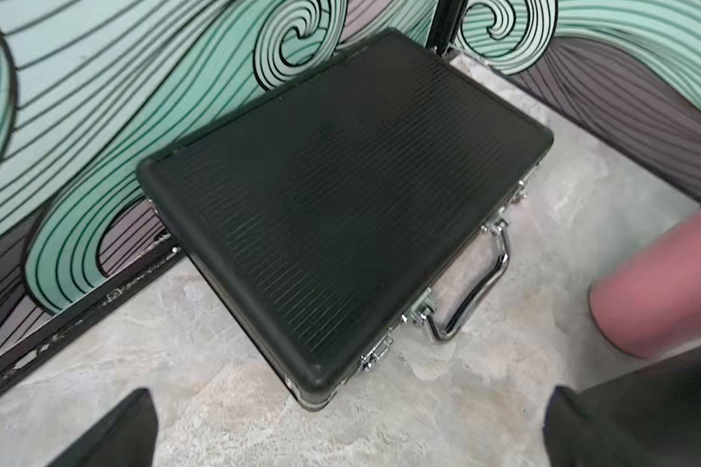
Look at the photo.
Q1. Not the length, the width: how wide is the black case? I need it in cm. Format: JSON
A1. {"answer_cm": 20.0}

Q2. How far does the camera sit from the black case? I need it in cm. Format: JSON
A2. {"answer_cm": 28.8}

